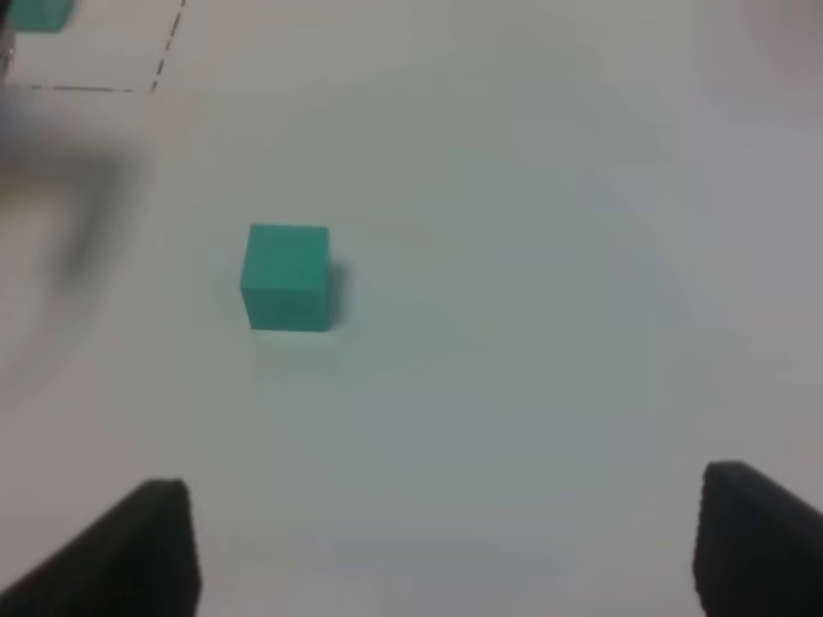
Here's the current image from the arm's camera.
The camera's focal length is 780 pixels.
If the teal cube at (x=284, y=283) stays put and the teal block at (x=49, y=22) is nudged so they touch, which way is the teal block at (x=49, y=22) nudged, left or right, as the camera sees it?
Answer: right
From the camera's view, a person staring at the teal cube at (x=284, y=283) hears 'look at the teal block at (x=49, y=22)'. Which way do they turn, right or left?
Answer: left
